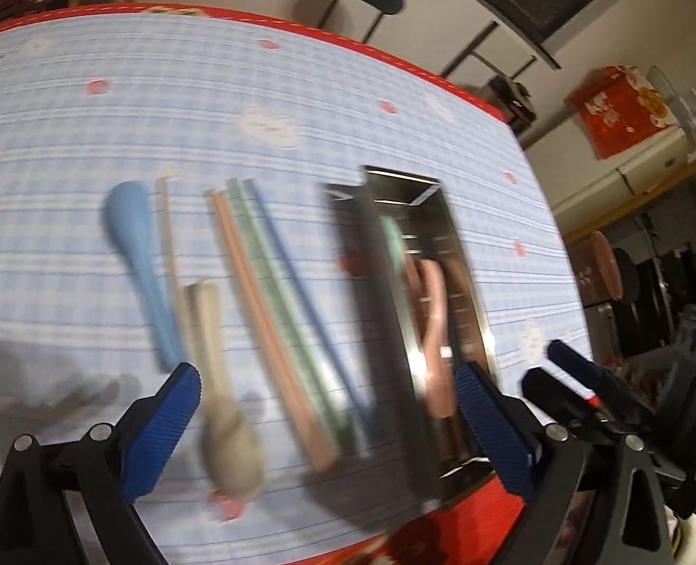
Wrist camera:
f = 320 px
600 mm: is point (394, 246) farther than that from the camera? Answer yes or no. no
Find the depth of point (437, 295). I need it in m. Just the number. 0.280
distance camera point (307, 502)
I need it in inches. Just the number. 7.4
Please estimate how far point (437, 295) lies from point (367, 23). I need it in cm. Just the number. 122.4
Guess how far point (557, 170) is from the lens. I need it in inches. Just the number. 58.9
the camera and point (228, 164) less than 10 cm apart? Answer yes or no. no
